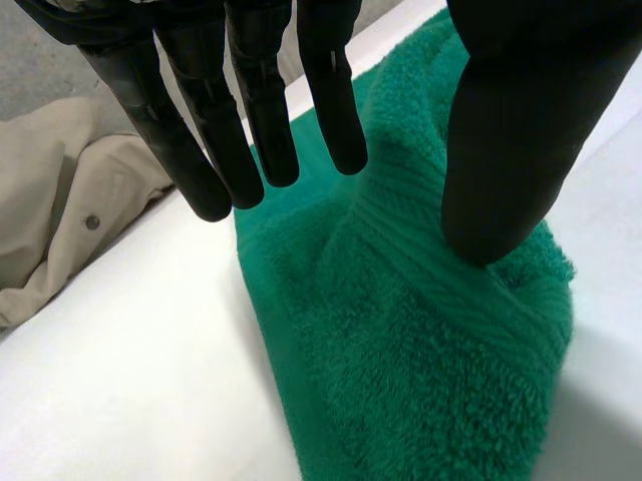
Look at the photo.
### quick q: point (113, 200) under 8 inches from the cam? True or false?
False.

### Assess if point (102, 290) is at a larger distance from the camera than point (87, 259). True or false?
False.

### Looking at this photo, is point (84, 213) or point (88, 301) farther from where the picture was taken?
Point (84, 213).

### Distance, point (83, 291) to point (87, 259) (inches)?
About 3.7 inches.

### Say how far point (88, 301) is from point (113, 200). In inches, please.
About 5.9 inches.

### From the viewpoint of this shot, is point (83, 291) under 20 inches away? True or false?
True.

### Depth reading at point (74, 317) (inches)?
About 12.8 inches.

